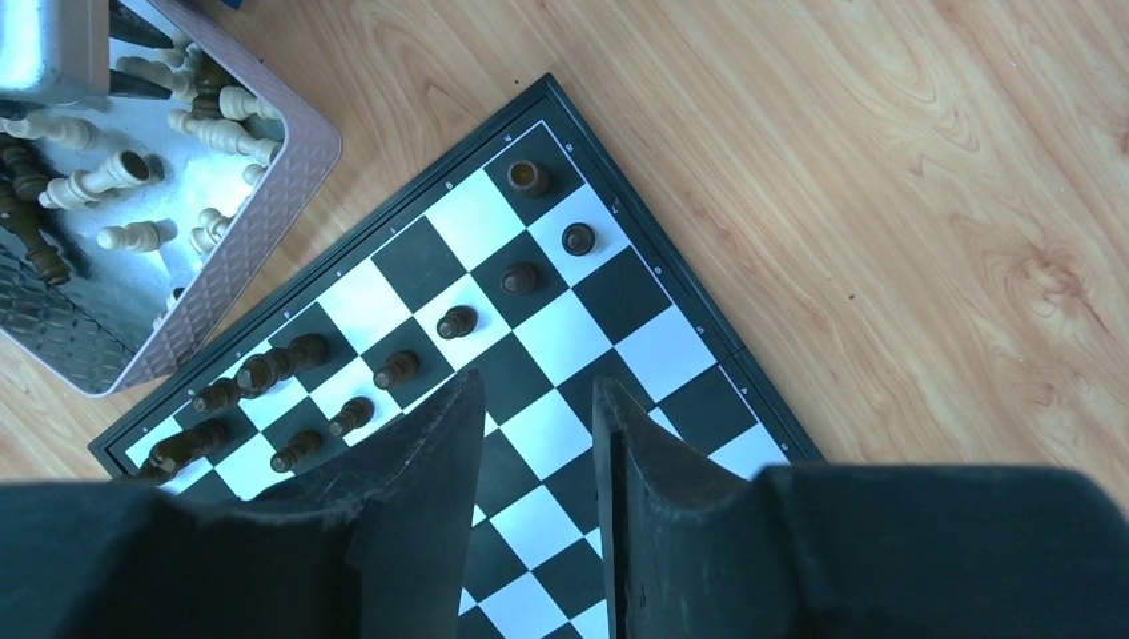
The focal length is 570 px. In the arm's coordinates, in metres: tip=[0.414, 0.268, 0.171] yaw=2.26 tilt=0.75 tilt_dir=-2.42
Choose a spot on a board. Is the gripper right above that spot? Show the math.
Board: pixel (617, 318)
Where the gripper would land: (559, 319)
Gap right in the picture ~ 0.028 m
Gap up in the picture ~ 0.001 m
Picture right, in the arm's axes = (cos(yaw), sin(yaw)) = (cos(2.26), sin(2.26)) = (-0.636, 0.772)
Picture up, in the arm's axes = (-sin(yaw), cos(yaw)) = (-0.772, -0.636)
Move = gap right * picture right + gap up * picture up = 0.028 * (-0.636, 0.772) + 0.001 * (-0.772, -0.636) = (-0.019, 0.021) m
Goal = tip + move = (0.414, 0.268) + (-0.019, 0.021) = (0.395, 0.289) m
Length of the move = sqrt((-0.019)**2 + 0.021**2) = 0.028 m
Lined up (within 0.02 m)? 0.028 >= 0.02, so no
